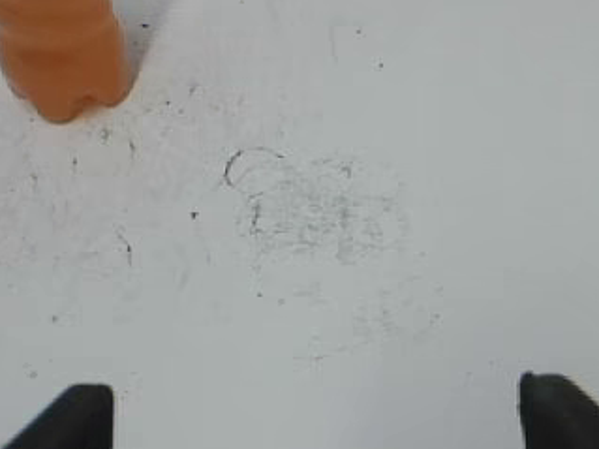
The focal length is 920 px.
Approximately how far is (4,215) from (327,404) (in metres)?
0.180

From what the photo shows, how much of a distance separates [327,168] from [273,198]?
0.103 feet

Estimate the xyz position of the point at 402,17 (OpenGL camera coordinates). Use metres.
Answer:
(0.056, 0.112, -0.505)

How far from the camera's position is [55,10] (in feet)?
1.351

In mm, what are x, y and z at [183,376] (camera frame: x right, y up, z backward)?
(-48, -62, -377)

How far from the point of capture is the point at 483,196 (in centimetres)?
42.7

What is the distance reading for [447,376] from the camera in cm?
37.1

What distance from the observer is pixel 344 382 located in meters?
0.371

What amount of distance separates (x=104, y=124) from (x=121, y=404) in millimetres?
158

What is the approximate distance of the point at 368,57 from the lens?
0.488m

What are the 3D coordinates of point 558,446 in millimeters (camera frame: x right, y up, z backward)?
(28, -24, -98)

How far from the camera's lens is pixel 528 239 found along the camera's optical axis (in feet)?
1.347

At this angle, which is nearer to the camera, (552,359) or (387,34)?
(552,359)

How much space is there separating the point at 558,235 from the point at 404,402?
110 mm

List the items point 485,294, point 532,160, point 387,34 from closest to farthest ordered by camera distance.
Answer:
point 485,294
point 532,160
point 387,34

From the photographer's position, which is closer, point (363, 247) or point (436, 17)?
point (363, 247)

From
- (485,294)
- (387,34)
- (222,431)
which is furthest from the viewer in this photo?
(387,34)

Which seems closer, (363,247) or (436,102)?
(363,247)

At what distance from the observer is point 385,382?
0.370 metres

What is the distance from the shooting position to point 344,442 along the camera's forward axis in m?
0.355

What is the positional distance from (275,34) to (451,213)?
0.494ft

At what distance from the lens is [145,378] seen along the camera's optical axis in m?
0.377

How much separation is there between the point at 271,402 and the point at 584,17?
0.912 feet
